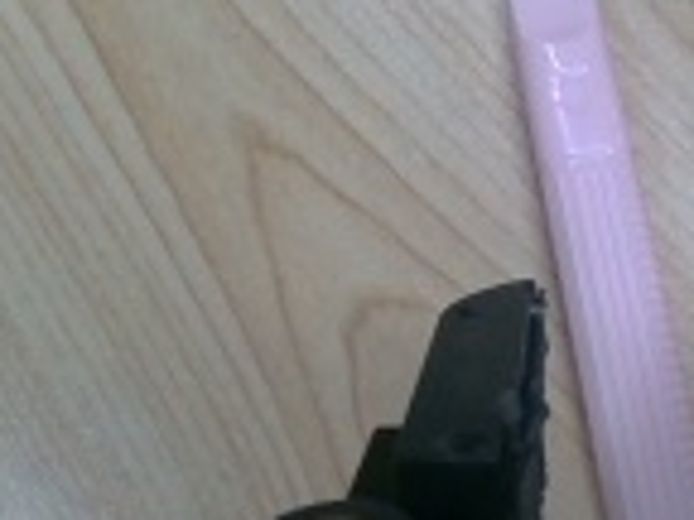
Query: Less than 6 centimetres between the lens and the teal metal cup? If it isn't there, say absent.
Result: absent
Query: Estimate how far from the lens the pink toothbrush is. Report lengths in centimetres. Leave out the unit. If it isn't there, say absent.
Result: 12.9
Query: What's the distance from my viewpoint to pixel (339, 209) in centimetres? Leave out the unit.
Result: 14.5
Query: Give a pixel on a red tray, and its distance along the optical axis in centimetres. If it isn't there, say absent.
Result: absent
